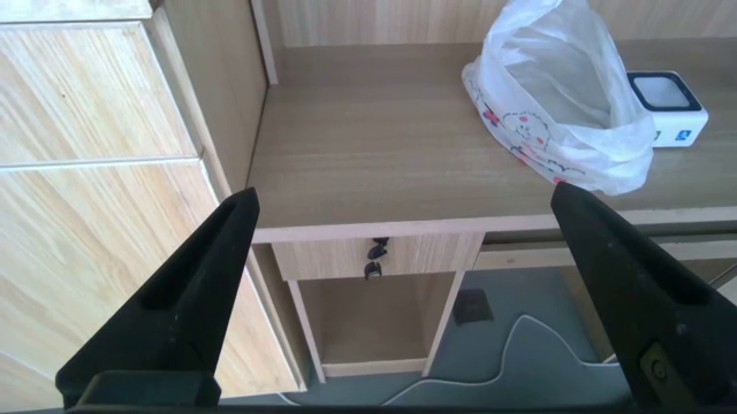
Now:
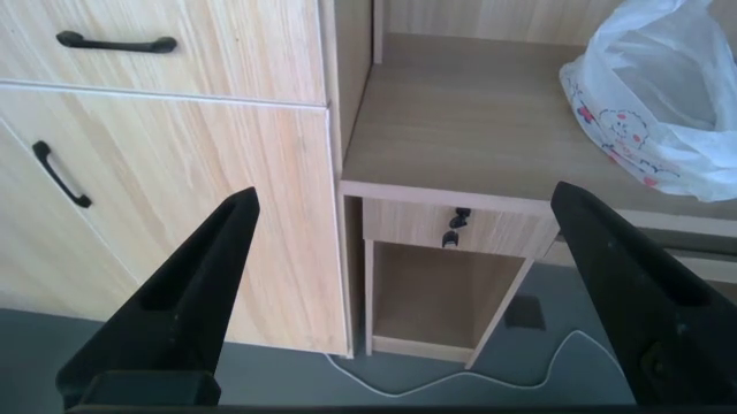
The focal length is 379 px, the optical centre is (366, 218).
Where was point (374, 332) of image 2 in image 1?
[323, 362]
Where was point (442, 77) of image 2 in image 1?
[345, 92]
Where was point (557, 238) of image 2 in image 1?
[482, 249]
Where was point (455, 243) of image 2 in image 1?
[378, 272]
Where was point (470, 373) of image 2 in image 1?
[428, 380]
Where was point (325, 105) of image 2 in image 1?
[197, 155]
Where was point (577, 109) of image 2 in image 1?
[483, 113]
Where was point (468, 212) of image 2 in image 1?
[385, 240]
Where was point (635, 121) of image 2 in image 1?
[536, 123]
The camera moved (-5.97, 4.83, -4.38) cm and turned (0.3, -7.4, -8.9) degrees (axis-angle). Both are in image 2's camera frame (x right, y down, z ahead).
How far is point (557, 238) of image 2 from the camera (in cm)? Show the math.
Match in image 1: (482, 249)
Lens distortion: small
Without the rotation = (482, 249) rotated by (-0.3, 7.4, 8.9) degrees = (531, 275)
Shift in y = 275 - 238 = 37 px
Pixels from centre = 275 - 218 = 57 px
Depth = (focal length · move down - pixels from centre · move ahead) / shift = (379 · 4.83 - 57 · (-4.38)) / 37 = (1830.57 - (-249.66)) / 37 = 2080.23 / 37 = 56.2 cm
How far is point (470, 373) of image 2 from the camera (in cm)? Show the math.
Match in image 1: (428, 380)
Lens distortion: small
Without the rotation = (428, 380) rotated by (-0.3, 7.4, 8.9) degrees = (453, 398)
Shift in y = 398 - 373 = 25 px
Pixels from centre = 398 - 218 = 180 px
Depth = (focal length · move down - pixels from centre · move ahead) / shift = (379 · 4.83 - 180 · (-4.38)) / 25 = (1830.57 - (-788.4)) / 25 = 2618.97 / 25 = 104.8 cm
